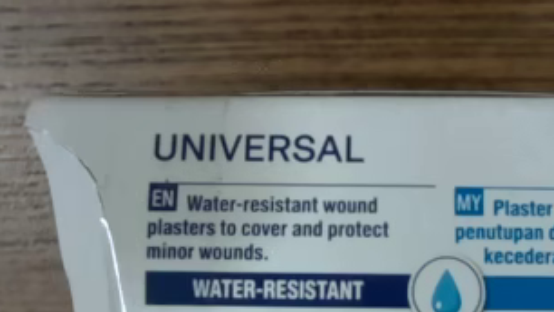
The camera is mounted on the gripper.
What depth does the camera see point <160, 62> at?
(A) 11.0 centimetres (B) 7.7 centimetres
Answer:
A
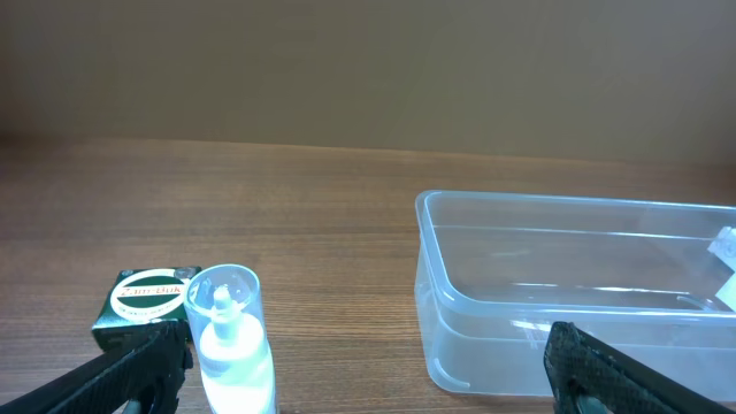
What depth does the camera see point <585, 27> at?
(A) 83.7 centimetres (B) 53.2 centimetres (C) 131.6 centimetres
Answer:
B
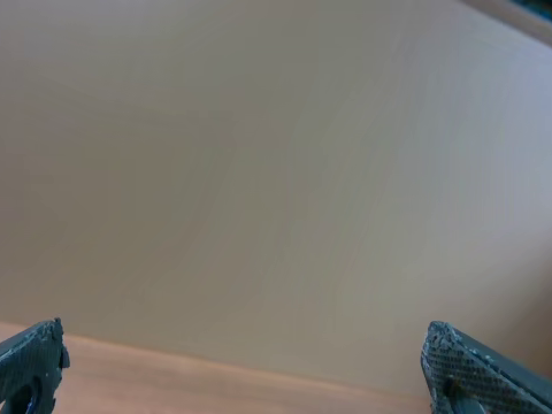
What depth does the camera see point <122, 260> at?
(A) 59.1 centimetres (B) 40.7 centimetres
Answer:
A
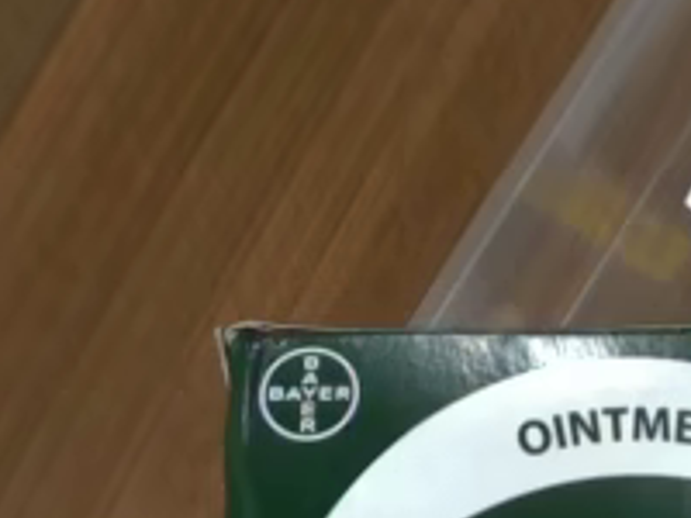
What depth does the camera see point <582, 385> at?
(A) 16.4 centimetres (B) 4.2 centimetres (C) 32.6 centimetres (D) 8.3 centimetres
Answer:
D
